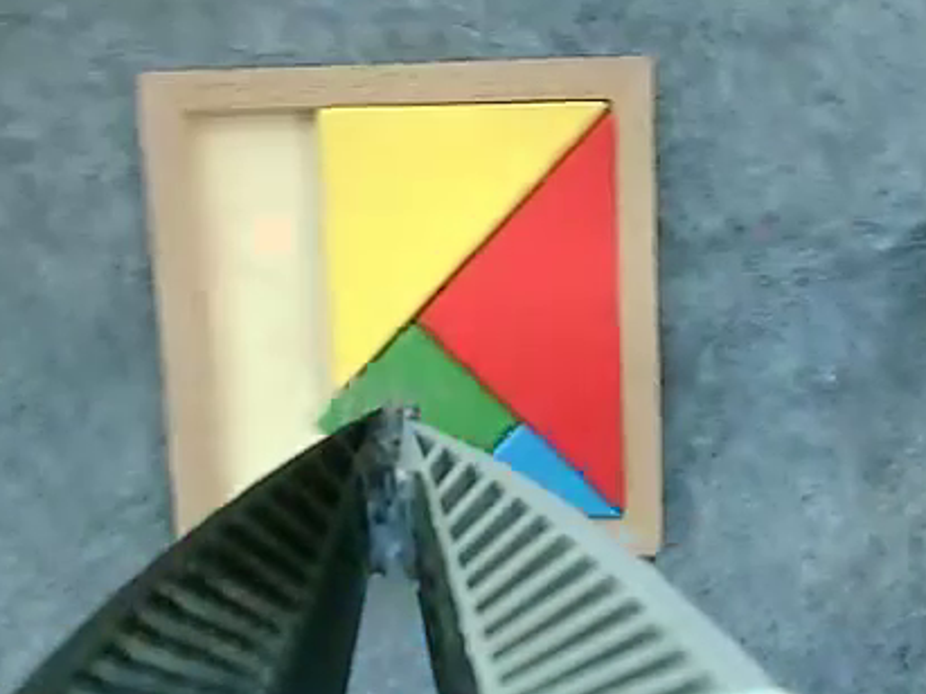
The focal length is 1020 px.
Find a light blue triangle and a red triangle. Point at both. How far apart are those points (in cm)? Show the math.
Light blue triangle: pixel (526, 442), depth ≈ 25.1 cm
Red triangle: pixel (526, 314), depth ≈ 24.8 cm
Difference across the image ≈ 3.2 cm
Depth difference = 25.1 - 24.8 = 0.3 cm
Straight-line distance = sqrt(difference across the image^2 + depth difference^2) = sqrt(3.2^2 + 0.3^2) = 3.2 cm
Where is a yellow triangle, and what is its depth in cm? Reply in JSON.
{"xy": [422, 179], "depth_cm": 24.6}
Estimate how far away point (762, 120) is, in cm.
24.9
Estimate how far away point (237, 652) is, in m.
0.090
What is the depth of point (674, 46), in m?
0.247
